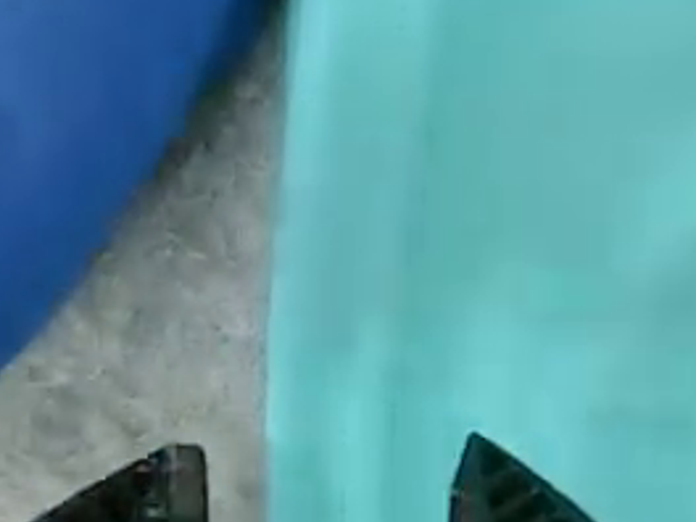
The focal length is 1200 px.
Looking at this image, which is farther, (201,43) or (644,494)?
(644,494)

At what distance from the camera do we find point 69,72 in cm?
11.2

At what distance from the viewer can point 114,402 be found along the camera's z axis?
16.0 cm

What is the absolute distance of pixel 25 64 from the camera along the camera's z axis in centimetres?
10.9

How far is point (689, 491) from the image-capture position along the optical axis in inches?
6.71

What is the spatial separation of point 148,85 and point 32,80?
13 mm

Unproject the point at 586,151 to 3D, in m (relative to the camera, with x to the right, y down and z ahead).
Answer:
(0.029, -0.014, 0.152)

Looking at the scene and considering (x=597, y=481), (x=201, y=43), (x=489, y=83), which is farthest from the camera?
(x=597, y=481)

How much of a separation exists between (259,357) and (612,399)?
0.05m

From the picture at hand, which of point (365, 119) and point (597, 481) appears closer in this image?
point (365, 119)

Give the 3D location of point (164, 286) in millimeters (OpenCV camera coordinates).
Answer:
(-24, 3, 155)

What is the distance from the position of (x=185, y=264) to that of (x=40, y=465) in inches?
1.43

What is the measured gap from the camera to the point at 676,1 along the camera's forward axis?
14.7 cm

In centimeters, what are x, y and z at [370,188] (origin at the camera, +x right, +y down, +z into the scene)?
(0.3, -0.8, 13.7)

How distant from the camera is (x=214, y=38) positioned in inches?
4.96

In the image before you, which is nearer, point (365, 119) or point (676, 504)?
point (365, 119)

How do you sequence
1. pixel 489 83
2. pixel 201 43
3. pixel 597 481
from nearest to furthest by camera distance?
pixel 201 43, pixel 489 83, pixel 597 481

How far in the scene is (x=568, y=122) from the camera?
0.15 meters

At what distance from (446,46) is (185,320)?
0.161 feet

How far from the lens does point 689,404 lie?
166 millimetres

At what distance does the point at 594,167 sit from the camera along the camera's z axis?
15.3 centimetres

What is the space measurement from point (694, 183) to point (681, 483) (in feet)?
0.14
